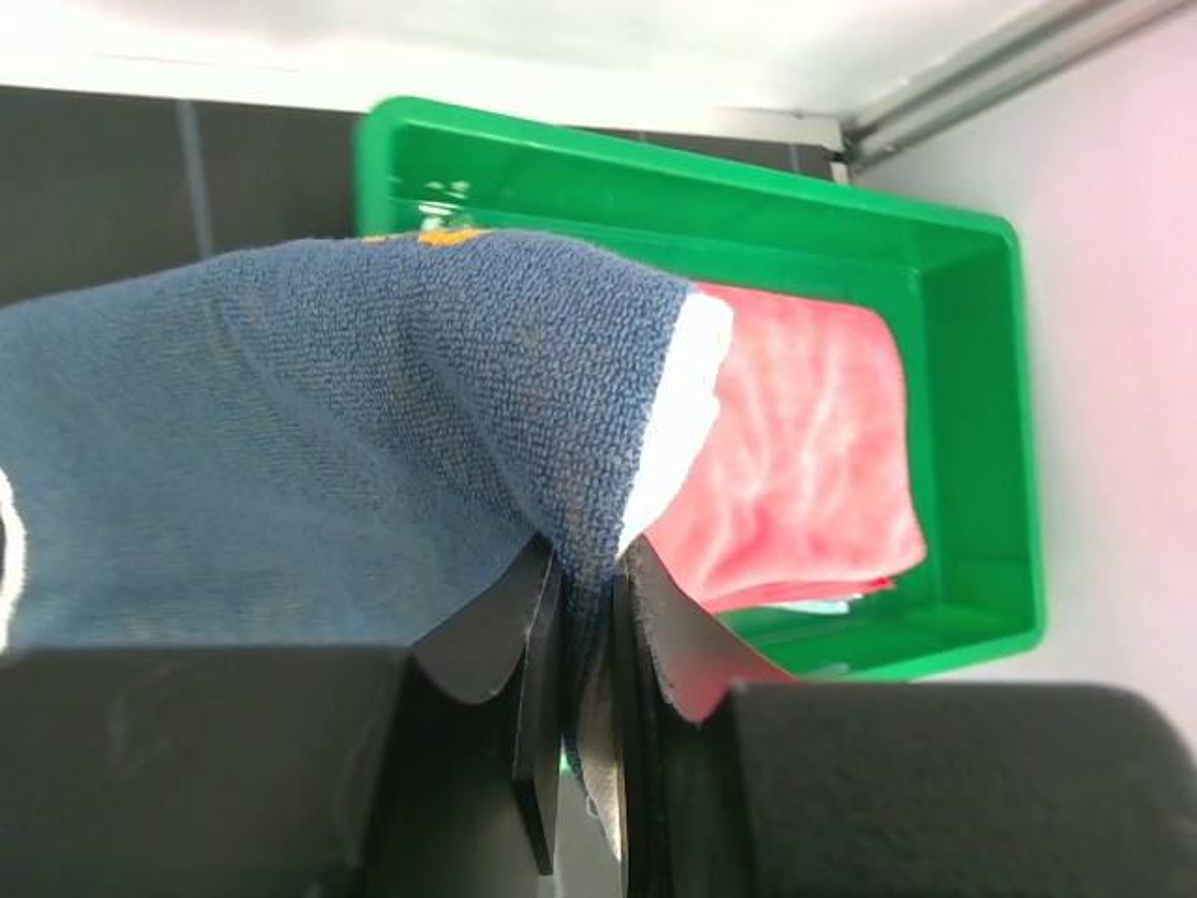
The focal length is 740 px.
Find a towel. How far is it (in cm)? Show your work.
Position in the image: (792, 509)
Edge pixels: (776, 604), (826, 301)
Apparent size = √((826 - 776)² + (604 - 301)²) = 307 px
Actual size ≈ 16.4 cm
Distance = focal length · actual size / apparent size = 740 · 16.4 / 307 = 39.5 cm
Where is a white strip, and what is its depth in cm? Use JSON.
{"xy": [14, 528], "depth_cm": 16.8}
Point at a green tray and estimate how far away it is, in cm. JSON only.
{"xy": [937, 270], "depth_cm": 46.0}
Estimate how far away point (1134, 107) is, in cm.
36.6
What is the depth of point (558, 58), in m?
0.34
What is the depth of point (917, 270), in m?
0.47
